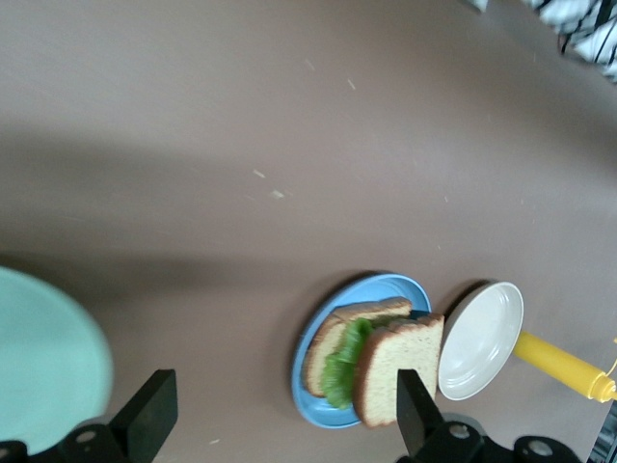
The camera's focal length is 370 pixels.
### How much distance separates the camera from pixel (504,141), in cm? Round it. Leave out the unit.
48

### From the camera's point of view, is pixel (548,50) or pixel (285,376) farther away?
pixel (548,50)

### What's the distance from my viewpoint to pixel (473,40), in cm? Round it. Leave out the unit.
40

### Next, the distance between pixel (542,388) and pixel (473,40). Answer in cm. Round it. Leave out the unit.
78

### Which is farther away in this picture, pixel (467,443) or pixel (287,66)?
pixel (287,66)

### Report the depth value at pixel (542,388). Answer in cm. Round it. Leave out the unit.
83

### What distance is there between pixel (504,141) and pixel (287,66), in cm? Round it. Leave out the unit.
33

